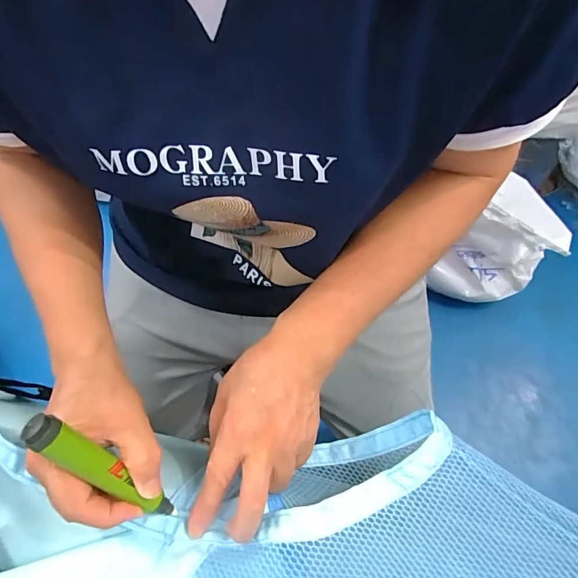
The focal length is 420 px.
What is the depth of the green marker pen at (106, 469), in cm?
25.5
